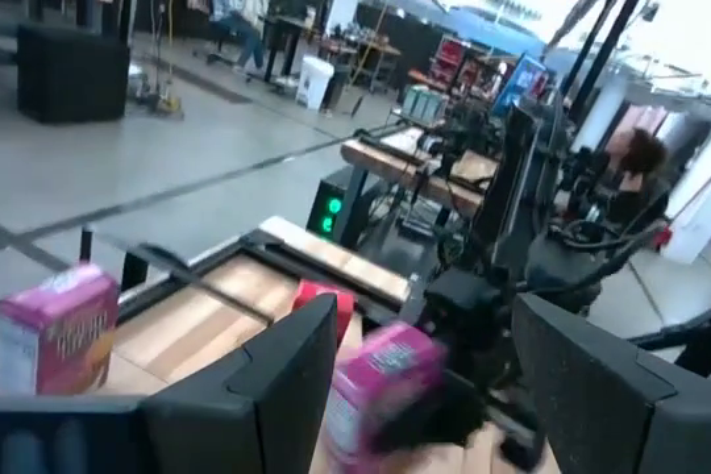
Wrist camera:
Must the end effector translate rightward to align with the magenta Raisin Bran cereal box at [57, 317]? Nope
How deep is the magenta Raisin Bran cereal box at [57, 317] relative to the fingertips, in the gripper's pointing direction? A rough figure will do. 7in
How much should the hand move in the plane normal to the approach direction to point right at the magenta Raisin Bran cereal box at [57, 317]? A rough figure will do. Left 10in, down 4in
